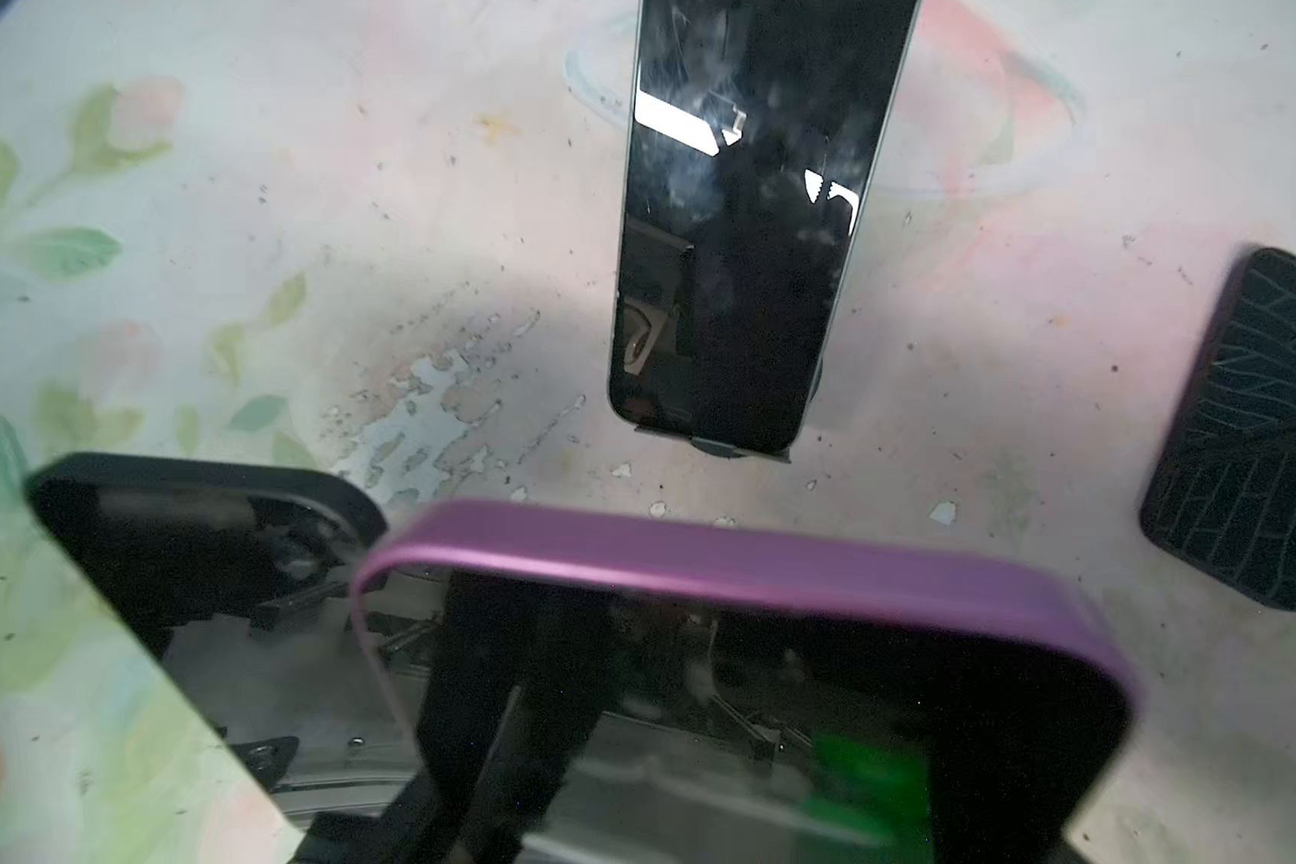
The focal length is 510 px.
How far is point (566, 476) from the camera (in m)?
0.237
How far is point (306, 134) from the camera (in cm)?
27.3
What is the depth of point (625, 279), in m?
0.167
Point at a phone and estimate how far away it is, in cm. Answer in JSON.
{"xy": [771, 39], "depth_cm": 13.5}
